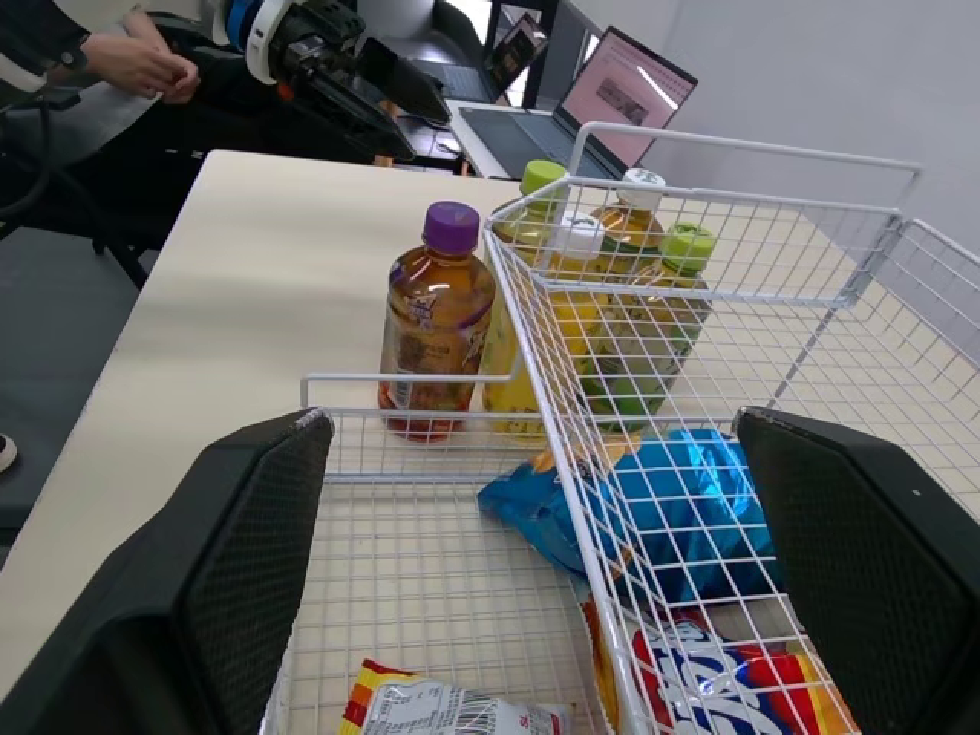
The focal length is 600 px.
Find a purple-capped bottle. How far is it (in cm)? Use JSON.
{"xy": [440, 287], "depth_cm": 32.3}
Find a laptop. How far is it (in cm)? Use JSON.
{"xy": [628, 84], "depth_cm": 113.9}
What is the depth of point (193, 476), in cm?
6.9
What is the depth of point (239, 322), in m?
0.442
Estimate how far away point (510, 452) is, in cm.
38.9
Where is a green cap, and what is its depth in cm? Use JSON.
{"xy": [695, 244], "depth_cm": 33.9}
